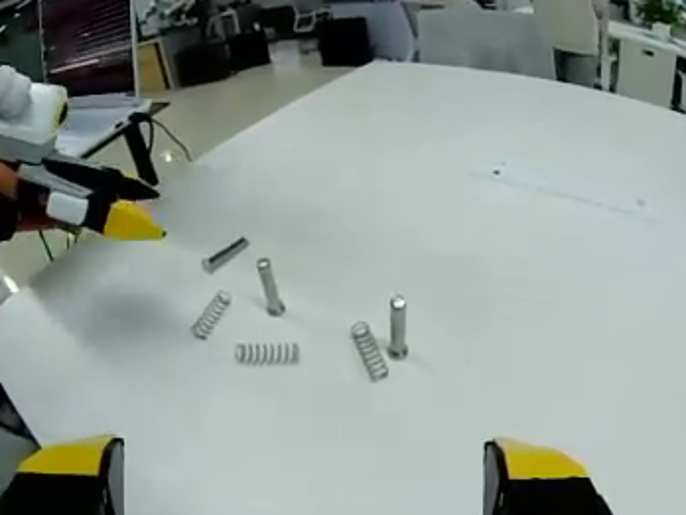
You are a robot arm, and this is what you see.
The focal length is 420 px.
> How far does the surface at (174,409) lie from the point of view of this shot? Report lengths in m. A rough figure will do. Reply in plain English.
The picture puts the surface at (174,409) at a depth of 0.30 meters.
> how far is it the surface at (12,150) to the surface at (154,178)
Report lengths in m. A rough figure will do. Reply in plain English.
The straight-line distance between the surface at (12,150) and the surface at (154,178) is 0.54 meters.
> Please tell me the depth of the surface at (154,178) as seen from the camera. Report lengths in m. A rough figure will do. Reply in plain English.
In this image, the depth of the surface at (154,178) is roughly 0.76 meters.
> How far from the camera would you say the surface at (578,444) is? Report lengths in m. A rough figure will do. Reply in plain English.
The surface at (578,444) has a depth from the camera of 0.24 meters.
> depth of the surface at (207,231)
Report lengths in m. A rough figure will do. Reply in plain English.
Along the camera's viewing axis, the surface at (207,231) is 0.50 meters out.
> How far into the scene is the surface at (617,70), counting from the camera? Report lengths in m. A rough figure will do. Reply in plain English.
The camera's distance to the surface at (617,70) comes out to 2.10 meters.
